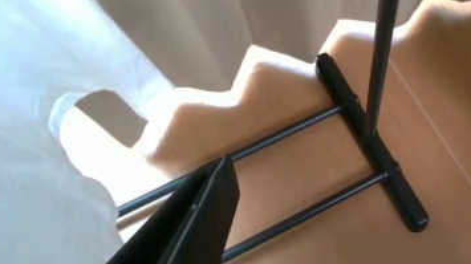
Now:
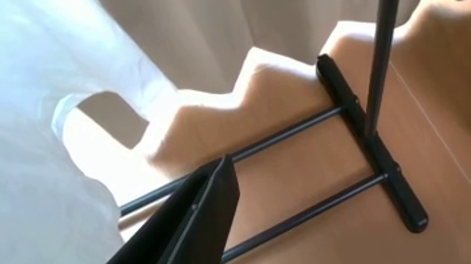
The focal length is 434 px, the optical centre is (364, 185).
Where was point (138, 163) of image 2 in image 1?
[137, 162]
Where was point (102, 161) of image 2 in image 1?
[102, 160]
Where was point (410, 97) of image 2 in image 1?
[410, 96]
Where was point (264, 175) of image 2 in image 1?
[264, 174]
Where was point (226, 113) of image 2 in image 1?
[224, 111]
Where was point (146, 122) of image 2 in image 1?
[144, 121]
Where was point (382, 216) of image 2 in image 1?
[382, 216]
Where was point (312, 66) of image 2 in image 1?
[312, 65]
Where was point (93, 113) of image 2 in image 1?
[91, 111]
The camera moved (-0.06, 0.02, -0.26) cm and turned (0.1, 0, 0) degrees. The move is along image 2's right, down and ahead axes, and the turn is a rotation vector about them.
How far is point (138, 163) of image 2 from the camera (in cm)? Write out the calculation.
Match in image 1: (137, 162)
Lens distortion: small
With the camera's turn undone = (137, 162) rotated by (-0.1, 0, 0) degrees = (137, 163)
Disparity in x = 137 − 138 = -1 px, too small to triangulate
Estimated depth ≈ 84.6 cm
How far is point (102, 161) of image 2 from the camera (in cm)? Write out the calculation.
Match in image 1: (102, 160)
Lens distortion: small
With the camera's turn undone = (102, 160) rotated by (-0.1, 0, 0) degrees = (102, 161)
Disparity in x = 102 − 102 = 0 px, too small to triangulate
Estimated depth ≈ 84.2 cm
